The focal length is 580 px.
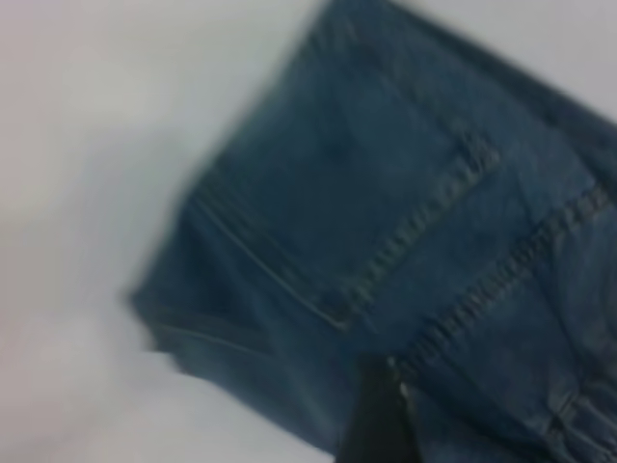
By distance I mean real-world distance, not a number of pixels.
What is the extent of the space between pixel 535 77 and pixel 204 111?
7.74 inches

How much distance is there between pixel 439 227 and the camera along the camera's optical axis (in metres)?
0.339

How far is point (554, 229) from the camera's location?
32.8 centimetres

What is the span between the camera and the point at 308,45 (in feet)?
1.178

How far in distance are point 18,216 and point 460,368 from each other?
29.1 cm

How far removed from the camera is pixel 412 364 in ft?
1.101

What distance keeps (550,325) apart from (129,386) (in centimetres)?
25.1

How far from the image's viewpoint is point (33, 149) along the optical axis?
15.34 inches

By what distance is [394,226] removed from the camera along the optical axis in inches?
13.52

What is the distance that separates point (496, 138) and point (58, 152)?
27.4 centimetres

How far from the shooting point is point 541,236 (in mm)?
329

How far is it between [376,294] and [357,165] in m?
0.078

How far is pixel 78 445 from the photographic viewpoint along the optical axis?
36.1 cm

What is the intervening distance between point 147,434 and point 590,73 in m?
0.333

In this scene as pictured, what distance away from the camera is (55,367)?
1.208ft

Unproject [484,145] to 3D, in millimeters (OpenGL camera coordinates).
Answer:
(104, 52, -337)

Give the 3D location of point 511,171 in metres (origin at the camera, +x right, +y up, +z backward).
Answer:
(0.118, 0.037, -0.334)

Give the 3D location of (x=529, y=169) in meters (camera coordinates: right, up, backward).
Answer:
(0.127, 0.038, -0.332)
